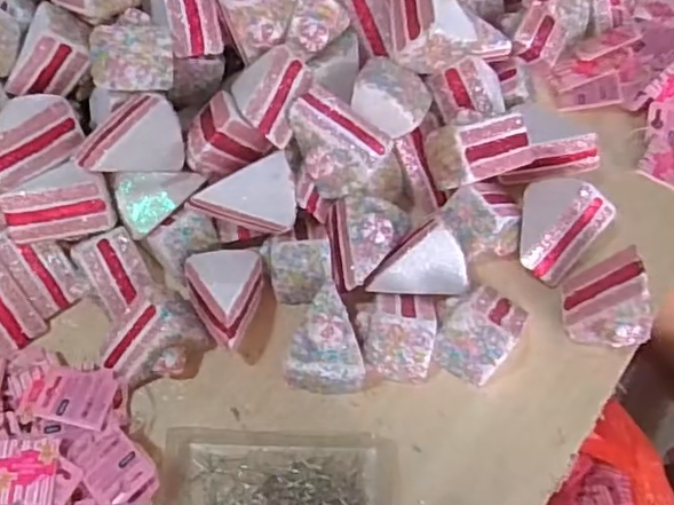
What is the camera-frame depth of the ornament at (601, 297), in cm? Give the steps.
Edges: (627, 247), (627, 347)
True size across the view ≈ 8.3 cm
Size in pixels = 347 - 247 = 100 px
Focal length ≈ 650 px
Distance = focal length * true size / size in pixels = 650 * 8.3 / 100 = 54.0 cm
